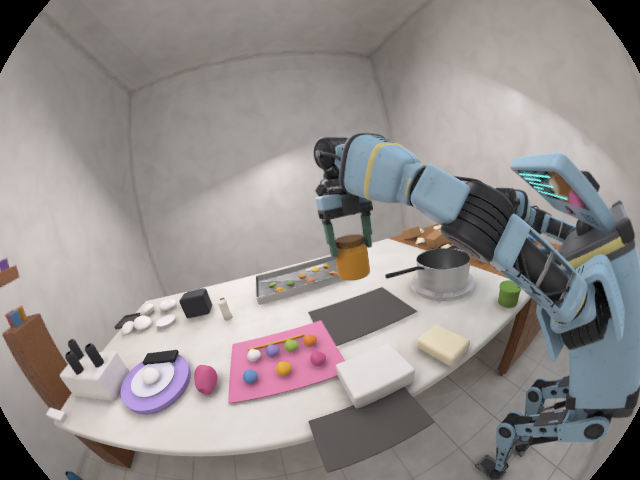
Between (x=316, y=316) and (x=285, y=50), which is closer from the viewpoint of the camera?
(x=316, y=316)

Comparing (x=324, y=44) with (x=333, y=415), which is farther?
(x=324, y=44)

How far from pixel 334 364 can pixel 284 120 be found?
347.3cm

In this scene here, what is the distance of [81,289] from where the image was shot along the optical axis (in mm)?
1172

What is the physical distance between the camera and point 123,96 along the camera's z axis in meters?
1.995

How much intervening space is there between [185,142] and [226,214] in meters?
1.393

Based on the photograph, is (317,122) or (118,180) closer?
(118,180)

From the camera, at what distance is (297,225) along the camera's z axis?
3.513 m

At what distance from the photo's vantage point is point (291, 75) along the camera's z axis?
299.2 centimetres

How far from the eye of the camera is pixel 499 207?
0.216 meters

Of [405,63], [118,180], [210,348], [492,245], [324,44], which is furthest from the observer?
[324,44]

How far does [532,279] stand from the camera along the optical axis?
0.210m

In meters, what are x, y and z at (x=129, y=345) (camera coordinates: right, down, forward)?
(-1.168, 0.647, 0.856)

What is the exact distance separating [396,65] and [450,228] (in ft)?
13.394

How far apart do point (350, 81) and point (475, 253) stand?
426.8cm

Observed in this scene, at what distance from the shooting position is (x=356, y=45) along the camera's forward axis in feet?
9.382

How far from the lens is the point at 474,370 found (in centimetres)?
107.4

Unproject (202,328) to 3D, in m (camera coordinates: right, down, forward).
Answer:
(-0.669, 0.504, 1.045)

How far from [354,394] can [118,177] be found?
12.219 ft

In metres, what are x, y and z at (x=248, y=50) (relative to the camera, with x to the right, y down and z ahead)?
(-1.194, -3.166, 2.518)

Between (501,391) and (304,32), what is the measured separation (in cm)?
476.9

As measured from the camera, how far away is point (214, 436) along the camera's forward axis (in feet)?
1.335

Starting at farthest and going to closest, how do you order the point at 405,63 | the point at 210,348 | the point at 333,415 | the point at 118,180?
the point at 405,63 → the point at 118,180 → the point at 210,348 → the point at 333,415
